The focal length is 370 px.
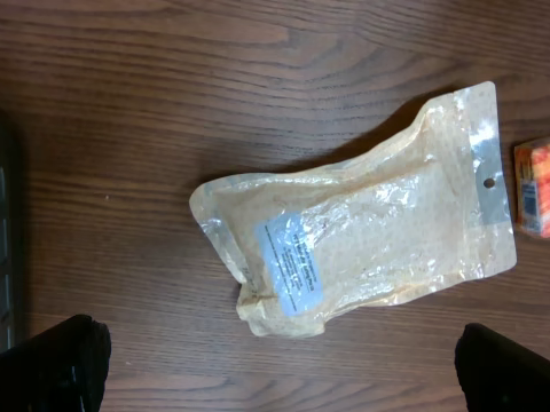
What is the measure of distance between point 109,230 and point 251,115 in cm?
13.7

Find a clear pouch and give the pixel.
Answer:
(369,229)

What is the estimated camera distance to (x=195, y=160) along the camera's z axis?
0.901ft

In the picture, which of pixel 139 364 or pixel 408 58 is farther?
pixel 139 364

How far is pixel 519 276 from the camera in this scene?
0.33 meters

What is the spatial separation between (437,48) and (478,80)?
4.3cm

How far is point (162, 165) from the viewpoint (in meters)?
0.27

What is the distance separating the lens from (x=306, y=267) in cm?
26.0

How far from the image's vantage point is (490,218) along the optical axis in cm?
29.2

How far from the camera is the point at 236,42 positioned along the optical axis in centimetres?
26.0

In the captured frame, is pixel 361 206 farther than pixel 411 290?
No

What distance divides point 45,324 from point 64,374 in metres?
0.26

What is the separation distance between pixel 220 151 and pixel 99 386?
197mm

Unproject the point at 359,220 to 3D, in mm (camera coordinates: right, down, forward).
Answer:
(59, 10, 261)

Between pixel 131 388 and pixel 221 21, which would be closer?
pixel 221 21

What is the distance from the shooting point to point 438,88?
0.28 metres

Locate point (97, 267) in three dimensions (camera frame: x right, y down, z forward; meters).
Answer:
(-0.136, 0.047, 0.285)

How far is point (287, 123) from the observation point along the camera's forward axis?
0.28 m
